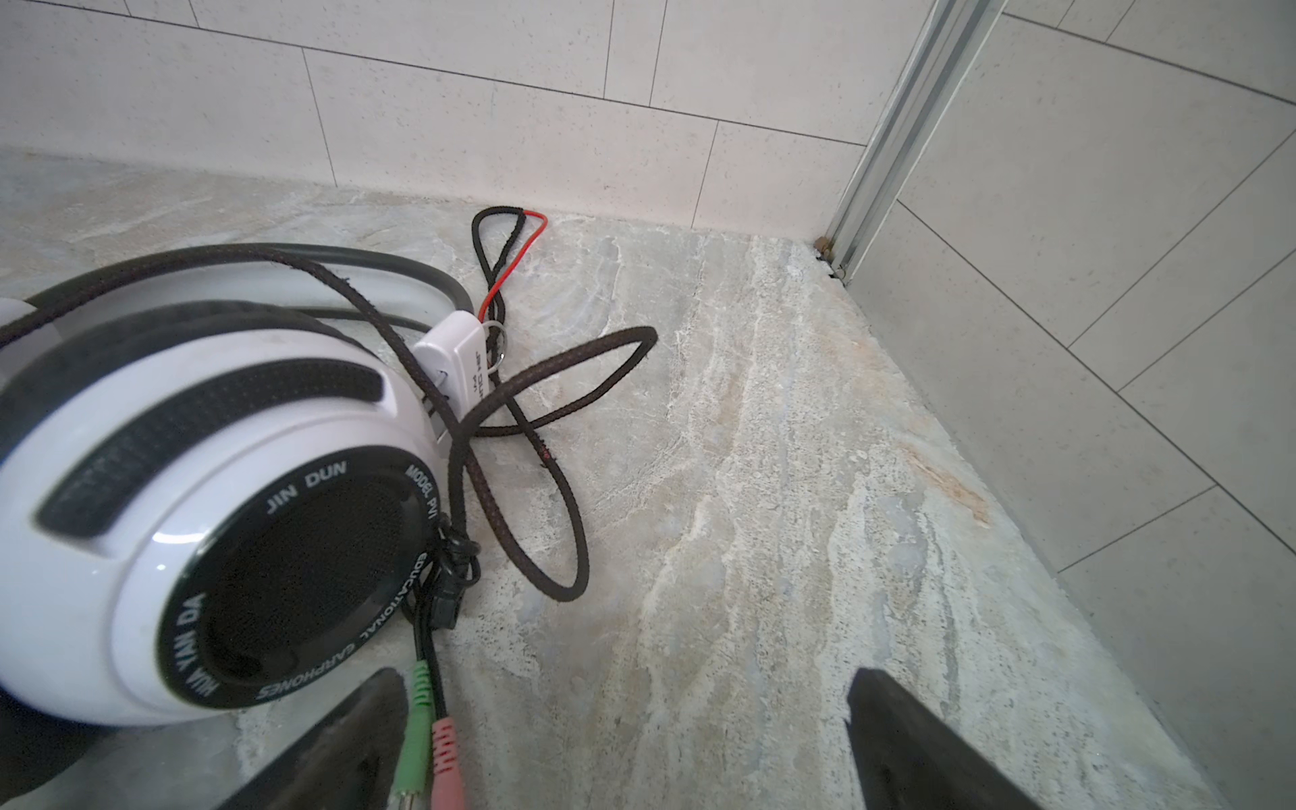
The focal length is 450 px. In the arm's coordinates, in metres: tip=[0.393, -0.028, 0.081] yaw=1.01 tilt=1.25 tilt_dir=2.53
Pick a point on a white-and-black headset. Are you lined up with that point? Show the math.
White-and-black headset: pixel (227, 465)
Going straight down, the gripper lands at: (585, 773)
Error right in the image ≈ -0.081 m
Error up in the image ≈ 0.029 m
Image right, in the arm's axes = (cos(yaw), sin(yaw)) = (cos(1.01), sin(1.01)) = (0.532, 0.847)
Image up, in the arm's axes = (-sin(yaw), cos(yaw)) = (-0.847, 0.532)
Move = error right * image right + error up * image up = -0.081 * (0.532, 0.847) + 0.029 * (-0.847, 0.532) = (-0.068, -0.053) m
Goal = tip + move = (0.393, -0.028) + (-0.068, -0.053) = (0.325, -0.081) m
Distance to move = sqrt((-0.068)^2 + (-0.053)^2) = 0.086 m
Lined up (within 0.02 m)? 0.086 >= 0.02, so no
